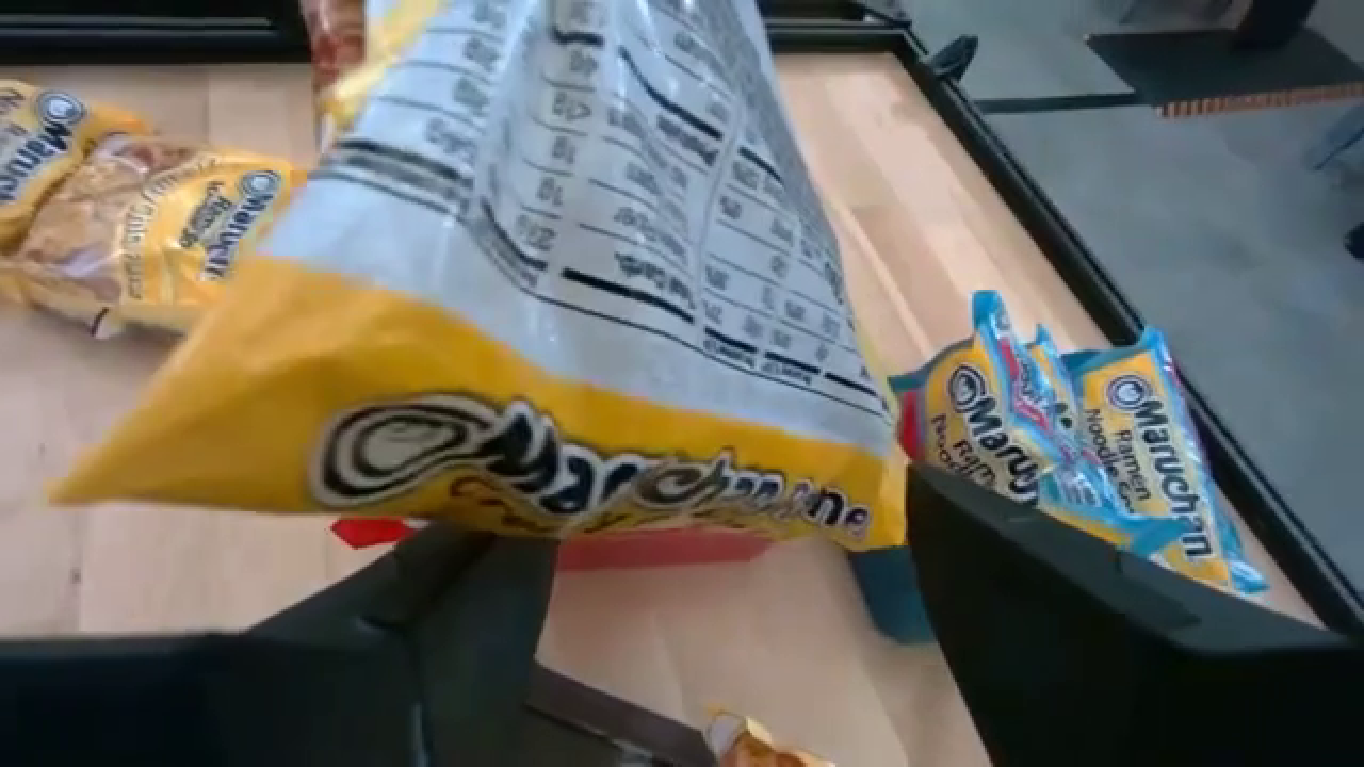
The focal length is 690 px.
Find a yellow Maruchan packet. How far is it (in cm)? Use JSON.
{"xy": [54, 126], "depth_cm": 36.9}
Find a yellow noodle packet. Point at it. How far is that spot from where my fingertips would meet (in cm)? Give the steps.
Where the fingertips would meet: at (745, 501), depth ≈ 10.9 cm
Yellow noodle packet: at (150, 222), depth ≈ 34.7 cm
Ahead = object depth - fingertip depth = 34.7 - 10.9 = 23.8 cm
Right of the fingertips ≈ -28.0 cm
Down from the fingertips ≈ -10.0 cm
Total distance = sqrt(ahead^2 + right^2 + down^2) = sqrt(23.8^2 + (-28.0)^2 + (-10.0)^2) = 38.1 cm
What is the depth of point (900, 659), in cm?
34.2
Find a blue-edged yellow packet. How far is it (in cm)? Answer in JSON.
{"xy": [1134, 412], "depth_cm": 35.2}
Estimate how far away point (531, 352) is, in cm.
7.8
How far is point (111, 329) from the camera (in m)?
0.334
